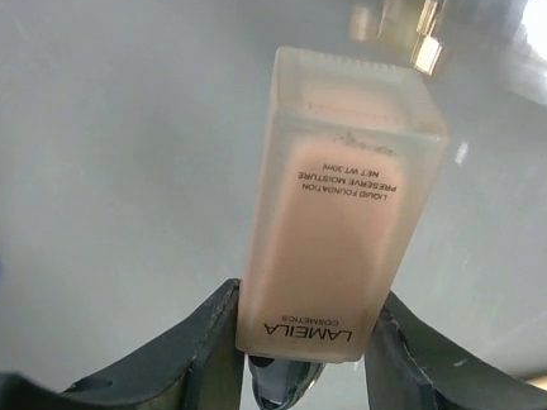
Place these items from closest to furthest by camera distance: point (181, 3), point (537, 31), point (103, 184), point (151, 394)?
point (151, 394)
point (537, 31)
point (181, 3)
point (103, 184)

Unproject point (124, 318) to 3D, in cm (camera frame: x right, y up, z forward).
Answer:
(-10.5, -8.0, 35.3)

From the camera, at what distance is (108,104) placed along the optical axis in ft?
1.055

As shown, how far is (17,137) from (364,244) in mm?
304

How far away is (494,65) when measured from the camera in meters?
0.282

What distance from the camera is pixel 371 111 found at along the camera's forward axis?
9.2cm

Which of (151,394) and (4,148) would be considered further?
(4,148)

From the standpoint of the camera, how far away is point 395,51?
0.289 m

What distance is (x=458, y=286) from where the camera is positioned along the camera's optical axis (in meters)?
0.311

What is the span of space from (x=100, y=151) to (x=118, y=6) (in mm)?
89

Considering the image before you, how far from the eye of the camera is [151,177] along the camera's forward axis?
32.8 centimetres

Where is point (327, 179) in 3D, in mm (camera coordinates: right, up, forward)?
(10, 5, 94)

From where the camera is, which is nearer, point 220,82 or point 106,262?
point 220,82

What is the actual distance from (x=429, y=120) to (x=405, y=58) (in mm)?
214

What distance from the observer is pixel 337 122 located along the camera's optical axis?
0.088 metres

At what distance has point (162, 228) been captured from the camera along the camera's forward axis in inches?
13.15

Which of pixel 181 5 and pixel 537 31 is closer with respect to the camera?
pixel 537 31

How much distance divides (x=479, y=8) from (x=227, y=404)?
264 mm

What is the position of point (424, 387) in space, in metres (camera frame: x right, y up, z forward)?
(0.022, -0.026, 0.068)

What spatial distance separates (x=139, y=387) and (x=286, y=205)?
44 mm

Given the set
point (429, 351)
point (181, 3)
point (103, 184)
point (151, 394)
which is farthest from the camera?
point (103, 184)

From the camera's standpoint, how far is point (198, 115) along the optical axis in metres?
0.314

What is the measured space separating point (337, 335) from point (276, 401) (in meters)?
0.042
